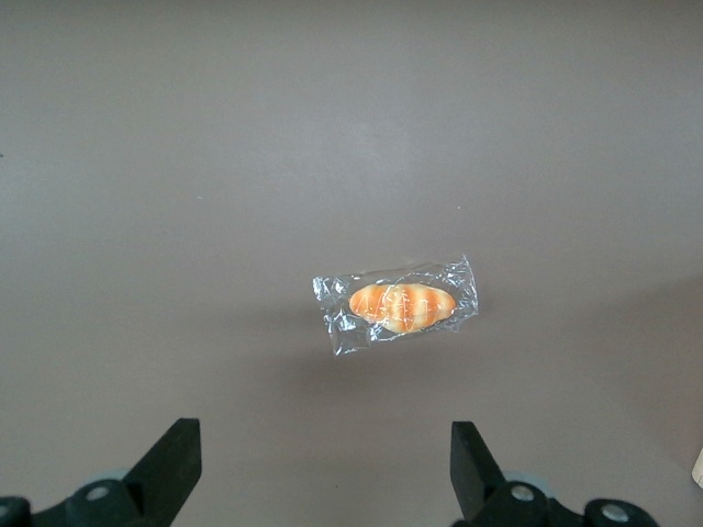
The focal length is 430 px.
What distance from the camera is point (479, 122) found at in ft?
1.72

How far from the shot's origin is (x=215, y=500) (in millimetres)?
598

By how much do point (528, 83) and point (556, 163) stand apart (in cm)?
10.2

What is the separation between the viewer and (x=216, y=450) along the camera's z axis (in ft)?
1.93

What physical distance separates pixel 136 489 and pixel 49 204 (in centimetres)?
56.4

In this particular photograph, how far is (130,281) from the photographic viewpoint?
21.90 inches

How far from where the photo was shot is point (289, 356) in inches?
22.33

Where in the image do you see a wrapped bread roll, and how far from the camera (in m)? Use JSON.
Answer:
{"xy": [400, 305], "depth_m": 0.523}

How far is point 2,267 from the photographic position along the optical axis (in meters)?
0.56

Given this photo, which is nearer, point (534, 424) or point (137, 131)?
point (137, 131)

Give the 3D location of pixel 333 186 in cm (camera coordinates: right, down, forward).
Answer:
(-2.7, -10.5, 53.6)

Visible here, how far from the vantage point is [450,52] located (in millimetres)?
512

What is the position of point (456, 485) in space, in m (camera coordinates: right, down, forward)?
(0.034, 0.073, 0.143)

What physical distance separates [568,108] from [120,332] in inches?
25.28

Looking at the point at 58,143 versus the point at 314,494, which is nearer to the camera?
the point at 58,143

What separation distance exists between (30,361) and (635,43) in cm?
87.4

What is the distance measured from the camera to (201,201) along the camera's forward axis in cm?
54.1
